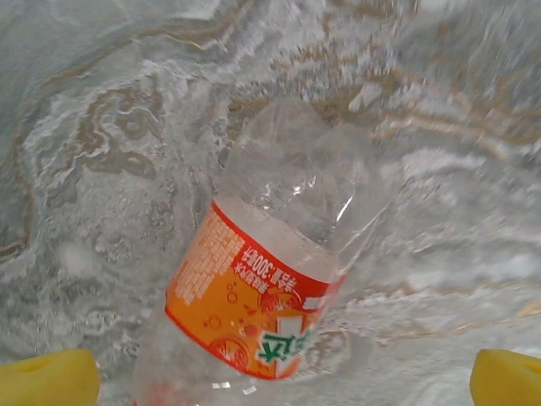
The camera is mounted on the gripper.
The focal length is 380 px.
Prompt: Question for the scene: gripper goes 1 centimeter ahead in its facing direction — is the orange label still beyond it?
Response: yes

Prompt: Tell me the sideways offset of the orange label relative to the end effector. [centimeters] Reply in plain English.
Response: 1.0 centimeters left.

